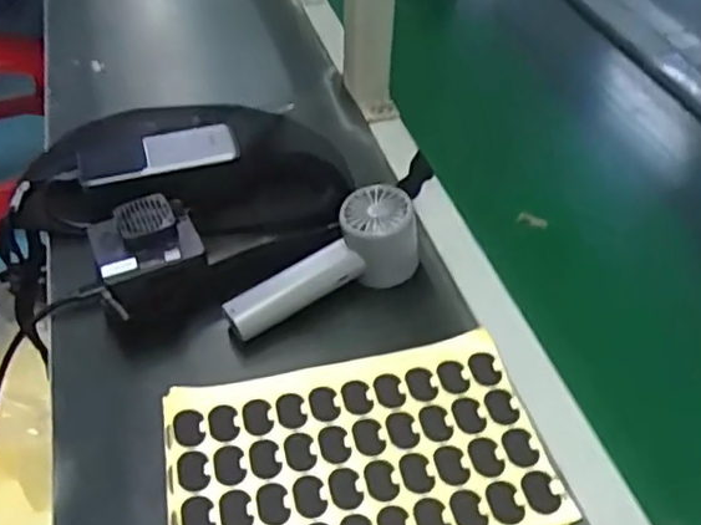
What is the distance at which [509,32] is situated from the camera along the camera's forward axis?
108.2cm

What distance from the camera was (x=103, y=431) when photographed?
494 millimetres

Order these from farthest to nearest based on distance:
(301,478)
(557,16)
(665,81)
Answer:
(557,16) > (665,81) > (301,478)

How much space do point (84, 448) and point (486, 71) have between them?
0.891 m

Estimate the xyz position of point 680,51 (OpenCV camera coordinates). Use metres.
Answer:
(0.381, -0.241, 0.879)

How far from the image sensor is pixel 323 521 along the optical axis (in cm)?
41.8

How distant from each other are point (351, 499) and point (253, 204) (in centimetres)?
29.7

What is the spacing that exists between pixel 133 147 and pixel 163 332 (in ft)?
0.584

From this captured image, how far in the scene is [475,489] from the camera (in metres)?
0.428

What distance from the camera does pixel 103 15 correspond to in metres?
1.200

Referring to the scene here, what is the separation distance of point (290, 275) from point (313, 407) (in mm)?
108

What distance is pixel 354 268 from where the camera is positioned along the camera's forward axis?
0.557m

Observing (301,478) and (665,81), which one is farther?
(665,81)

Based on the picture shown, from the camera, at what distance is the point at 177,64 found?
1.256 m

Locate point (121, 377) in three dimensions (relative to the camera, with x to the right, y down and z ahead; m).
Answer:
(-0.163, 0.083, 0.523)

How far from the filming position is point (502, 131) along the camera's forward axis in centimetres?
125.9

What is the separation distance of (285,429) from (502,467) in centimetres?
13.8

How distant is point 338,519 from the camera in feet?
1.375

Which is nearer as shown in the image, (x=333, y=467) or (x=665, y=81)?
(x=333, y=467)

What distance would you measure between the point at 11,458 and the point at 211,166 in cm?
45.1

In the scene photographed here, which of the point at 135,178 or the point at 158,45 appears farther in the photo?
the point at 158,45

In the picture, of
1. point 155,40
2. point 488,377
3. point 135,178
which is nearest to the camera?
point 488,377

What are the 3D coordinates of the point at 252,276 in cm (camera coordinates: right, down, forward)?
(-7.4, 1.2, 56.0)
